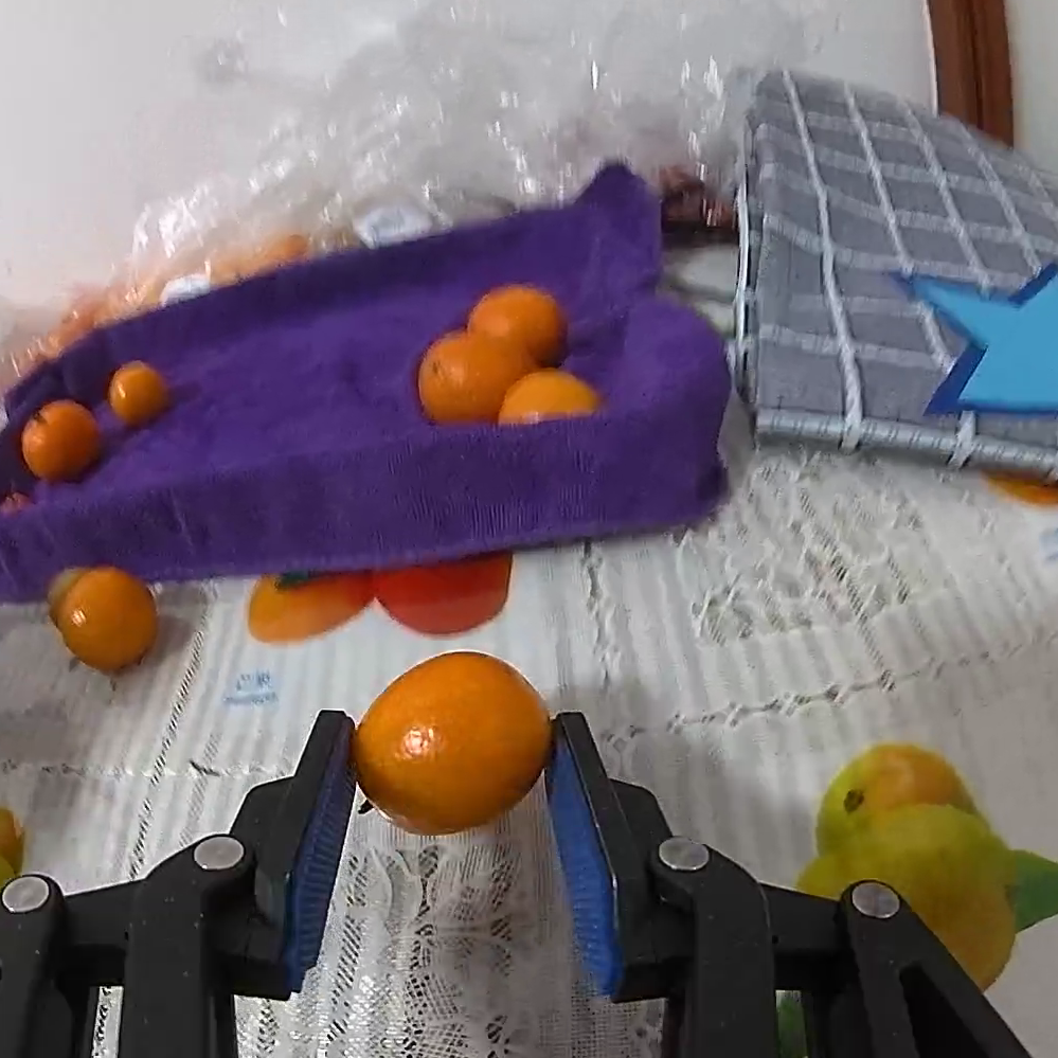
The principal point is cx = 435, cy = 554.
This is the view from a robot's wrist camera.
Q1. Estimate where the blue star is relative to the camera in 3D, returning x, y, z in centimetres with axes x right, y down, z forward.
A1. (20.9, -10.2, 18.7)

